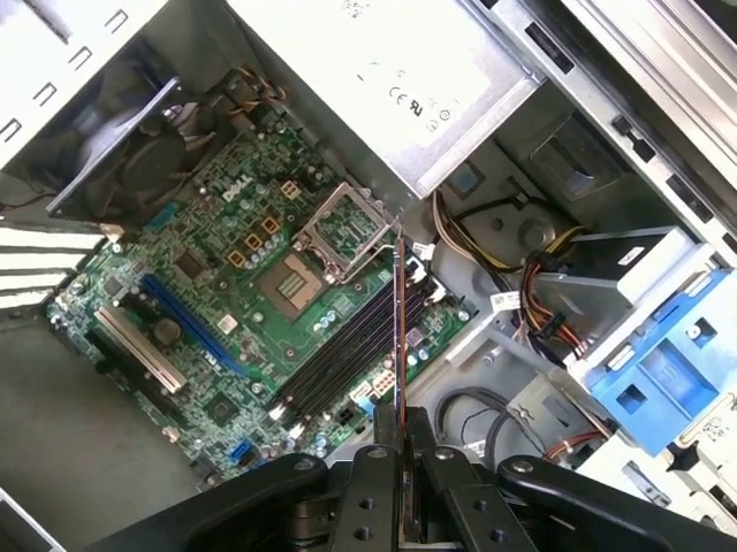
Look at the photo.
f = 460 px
For point column 546, row 362 and point column 169, row 407, which is farther from the camera? -> Point column 169, row 407.
Is point column 264, row 66 out past 50 cm from the camera? (Y/N) -> N.
how far away is point column 375, row 220 from the camera in this shot
In centimeters, please. -> 33.3 cm.
